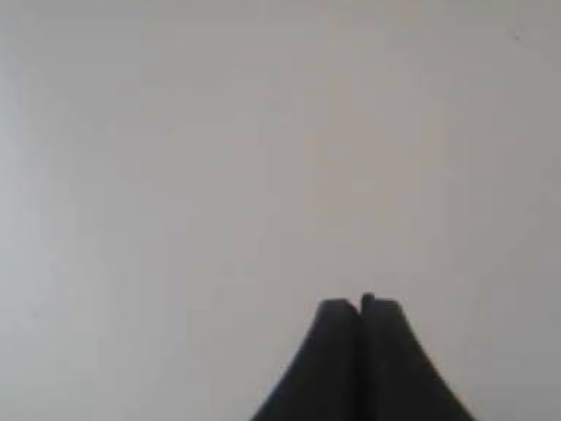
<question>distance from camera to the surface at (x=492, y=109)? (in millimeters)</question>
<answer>It's 354 mm away.</answer>
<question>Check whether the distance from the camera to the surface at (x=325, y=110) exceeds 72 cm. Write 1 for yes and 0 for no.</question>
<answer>0</answer>
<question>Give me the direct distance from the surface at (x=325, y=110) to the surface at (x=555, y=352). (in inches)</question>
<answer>Somewhere around 6.6 in.</answer>
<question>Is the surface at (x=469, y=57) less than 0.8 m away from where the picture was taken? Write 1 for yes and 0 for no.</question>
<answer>1</answer>
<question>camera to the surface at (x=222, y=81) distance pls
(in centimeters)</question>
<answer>Somewhere near 39.0 cm.</answer>
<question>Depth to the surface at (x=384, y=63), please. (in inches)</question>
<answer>15.3 in from the camera.</answer>
